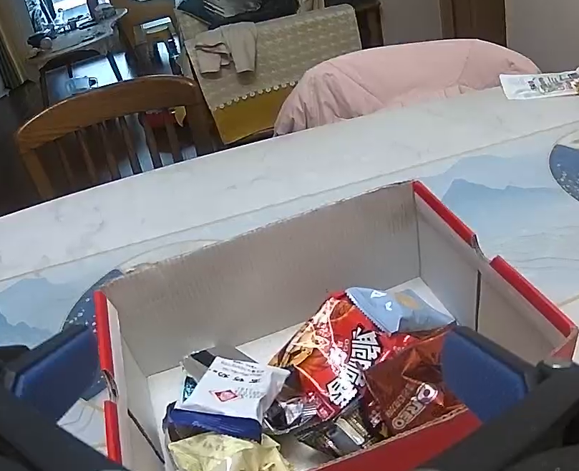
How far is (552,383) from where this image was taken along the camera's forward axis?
83mm

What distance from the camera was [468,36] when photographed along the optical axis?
2303 mm

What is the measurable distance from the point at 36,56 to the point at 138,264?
3340 millimetres

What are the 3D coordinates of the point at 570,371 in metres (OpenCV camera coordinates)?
(0.051, 0.025, 0.086)

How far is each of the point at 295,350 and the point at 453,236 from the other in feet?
0.484

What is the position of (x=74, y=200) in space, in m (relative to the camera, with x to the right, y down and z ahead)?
(-0.325, -0.051, 0.763)

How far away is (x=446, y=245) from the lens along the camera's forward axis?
41.5 centimetres

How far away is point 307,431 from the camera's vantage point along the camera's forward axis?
1.162ft

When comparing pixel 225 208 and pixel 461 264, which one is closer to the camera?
pixel 461 264

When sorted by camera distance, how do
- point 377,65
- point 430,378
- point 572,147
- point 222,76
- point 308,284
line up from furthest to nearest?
point 222,76
point 377,65
point 572,147
point 308,284
point 430,378

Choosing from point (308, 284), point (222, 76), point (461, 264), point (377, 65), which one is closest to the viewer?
point (461, 264)

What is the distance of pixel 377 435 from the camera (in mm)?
335

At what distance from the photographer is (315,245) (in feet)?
1.453

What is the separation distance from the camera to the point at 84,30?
141.57 inches

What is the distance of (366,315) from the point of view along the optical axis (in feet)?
1.351

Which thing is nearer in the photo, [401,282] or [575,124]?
[401,282]

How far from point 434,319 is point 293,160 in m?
0.370

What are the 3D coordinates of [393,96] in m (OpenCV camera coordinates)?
(0.187, -0.247, 0.925)

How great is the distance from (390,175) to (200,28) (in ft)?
7.190

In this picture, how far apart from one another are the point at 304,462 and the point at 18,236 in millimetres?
552

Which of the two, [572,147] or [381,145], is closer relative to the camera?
[572,147]

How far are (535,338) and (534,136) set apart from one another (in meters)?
0.437

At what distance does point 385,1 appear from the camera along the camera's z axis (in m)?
2.126
